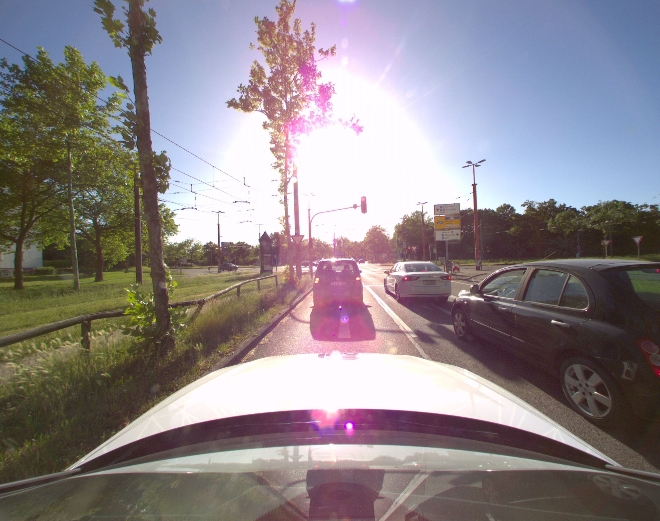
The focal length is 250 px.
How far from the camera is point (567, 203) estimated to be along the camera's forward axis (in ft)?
188

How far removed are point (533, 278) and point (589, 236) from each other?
249ft

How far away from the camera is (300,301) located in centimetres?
920

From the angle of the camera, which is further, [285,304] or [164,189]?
[285,304]

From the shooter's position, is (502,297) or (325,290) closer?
(502,297)

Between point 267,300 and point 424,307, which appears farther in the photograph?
point 424,307

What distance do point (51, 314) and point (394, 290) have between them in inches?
426

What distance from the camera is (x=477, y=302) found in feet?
13.6

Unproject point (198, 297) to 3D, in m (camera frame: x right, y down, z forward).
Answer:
(-2.56, 0.71, 4.63)

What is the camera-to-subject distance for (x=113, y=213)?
27988 millimetres

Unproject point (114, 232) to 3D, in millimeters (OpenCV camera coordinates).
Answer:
(-25525, -2992, 28613)

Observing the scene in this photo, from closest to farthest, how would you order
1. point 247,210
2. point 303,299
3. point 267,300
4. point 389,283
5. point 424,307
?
point 267,300, point 424,307, point 303,299, point 389,283, point 247,210

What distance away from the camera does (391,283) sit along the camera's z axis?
10.3 metres

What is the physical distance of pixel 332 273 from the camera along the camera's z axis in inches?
386

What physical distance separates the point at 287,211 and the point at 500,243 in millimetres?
67985

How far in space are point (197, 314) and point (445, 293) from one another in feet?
23.5

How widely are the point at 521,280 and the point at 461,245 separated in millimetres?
69473

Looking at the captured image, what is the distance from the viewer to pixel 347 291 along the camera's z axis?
8.04m

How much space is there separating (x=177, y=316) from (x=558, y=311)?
486 centimetres

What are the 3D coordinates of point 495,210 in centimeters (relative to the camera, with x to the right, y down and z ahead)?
(4373, -1303, 6716)

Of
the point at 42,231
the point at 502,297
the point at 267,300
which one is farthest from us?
the point at 42,231

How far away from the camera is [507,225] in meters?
60.0

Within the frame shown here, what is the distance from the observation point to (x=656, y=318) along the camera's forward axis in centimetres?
207
